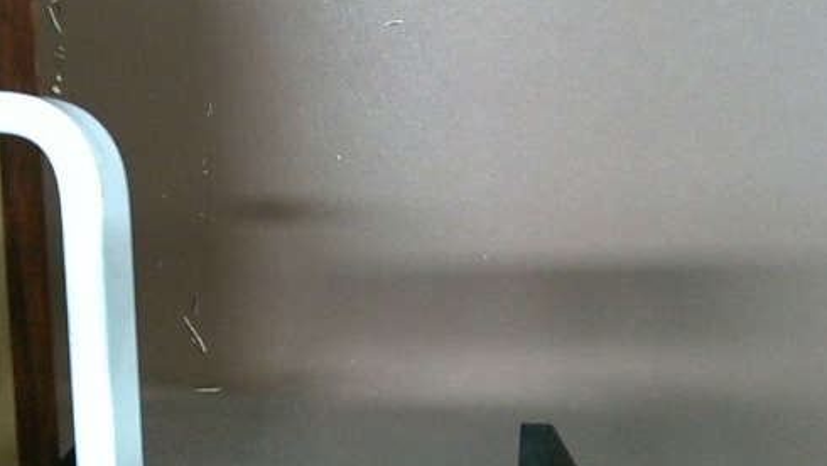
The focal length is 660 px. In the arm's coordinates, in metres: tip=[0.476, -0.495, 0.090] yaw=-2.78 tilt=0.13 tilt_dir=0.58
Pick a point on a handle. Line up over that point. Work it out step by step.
Handle: pixel (102, 336)
Where the gripper would land: (374, 318)
Gap right in the image ~ -0.028 m
Gap up in the image ~ 0.044 m (measured parallel to the ground, though from here the point appears below the landing spot)
Image right, in the arm's axes = (cos(yaw), sin(yaw)) = (cos(-2.78), sin(-2.78)) = (-0.935, -0.354)
Image up, in the arm's axes = (-sin(yaw), cos(yaw)) = (0.354, -0.935)
Move = gap right * image right + gap up * image up = -0.028 * (-0.935, -0.354) + 0.044 * (0.354, -0.935) = (0.042, -0.031) m
Goal = tip + move = (0.476, -0.495) + (0.042, -0.031) = (0.518, -0.526) m
Distance to move = sqrt(0.042**2 + (-0.031)**2) = 0.052 m
Already lined up (within 0.02 m)? 0.052 >= 0.02, so no
